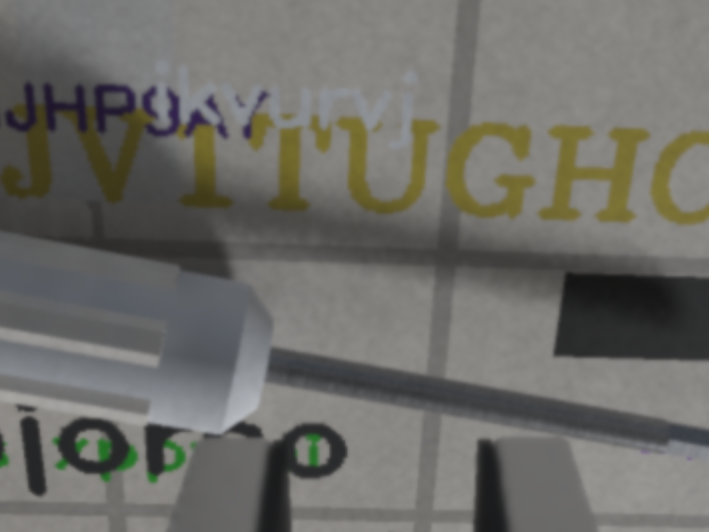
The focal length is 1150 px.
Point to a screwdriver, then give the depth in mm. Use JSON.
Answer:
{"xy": [60, 327], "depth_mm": 106}

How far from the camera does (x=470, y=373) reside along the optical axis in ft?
0.42

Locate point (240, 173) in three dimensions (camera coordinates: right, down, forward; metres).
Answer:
(-0.011, -0.009, 0.114)

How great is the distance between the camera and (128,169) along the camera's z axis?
114mm

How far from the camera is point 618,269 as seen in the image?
0.393 ft

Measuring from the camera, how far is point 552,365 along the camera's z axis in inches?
4.98

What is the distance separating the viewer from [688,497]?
0.449 feet

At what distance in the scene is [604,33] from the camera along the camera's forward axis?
0.348 ft

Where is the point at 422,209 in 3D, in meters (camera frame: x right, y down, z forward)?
(0.007, -0.006, 0.116)

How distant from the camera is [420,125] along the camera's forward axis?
0.11 metres

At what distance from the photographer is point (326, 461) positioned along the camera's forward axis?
134 mm
